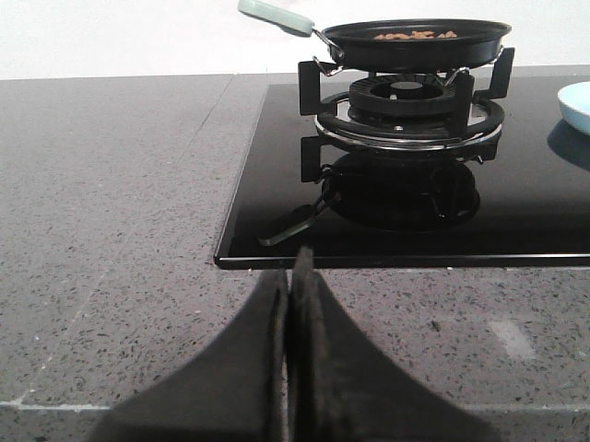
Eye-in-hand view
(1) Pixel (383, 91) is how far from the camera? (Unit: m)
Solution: Estimated at 0.421 m.
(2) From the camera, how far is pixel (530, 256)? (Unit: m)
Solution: About 0.242 m from the camera.
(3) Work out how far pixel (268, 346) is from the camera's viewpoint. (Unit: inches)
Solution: Looks like 3.1 in.
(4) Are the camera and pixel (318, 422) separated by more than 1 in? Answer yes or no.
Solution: yes
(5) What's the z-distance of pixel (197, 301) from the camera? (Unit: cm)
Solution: Close to 22.2 cm.
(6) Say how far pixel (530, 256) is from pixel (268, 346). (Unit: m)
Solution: approx 0.208 m
